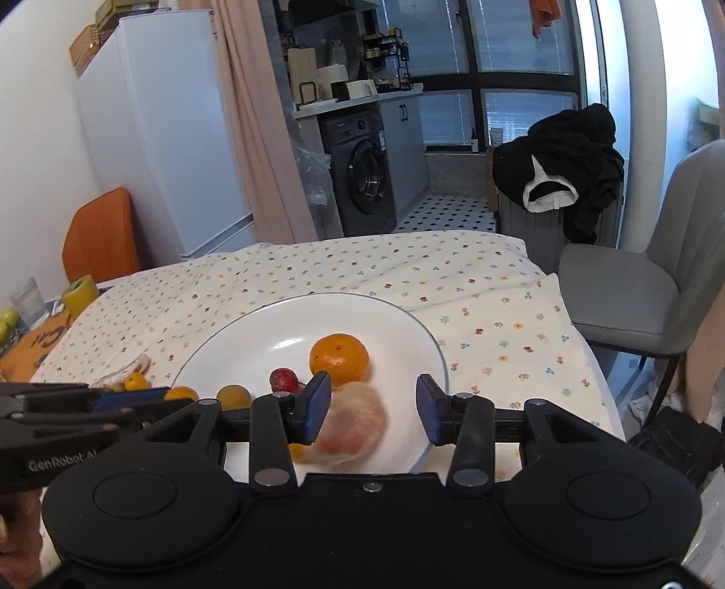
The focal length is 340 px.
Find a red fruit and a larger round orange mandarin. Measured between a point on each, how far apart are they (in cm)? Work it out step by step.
Red fruit: pixel (283, 379), depth ~ 23.2 cm
Larger round orange mandarin: pixel (340, 354), depth ~ 22.9 cm
Offset across the image ~ 4.6 cm
Depth offset = 23.2 - 22.9 = 0.3 cm
Distance = sqrt(offset across the image**2 + depth offset**2) = sqrt(4.6**2 + 0.3**2) = 4.6 cm
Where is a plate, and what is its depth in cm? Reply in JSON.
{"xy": [277, 336], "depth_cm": 28.4}
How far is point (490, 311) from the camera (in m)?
0.285
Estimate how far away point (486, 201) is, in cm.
240.0
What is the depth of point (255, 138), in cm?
106.6
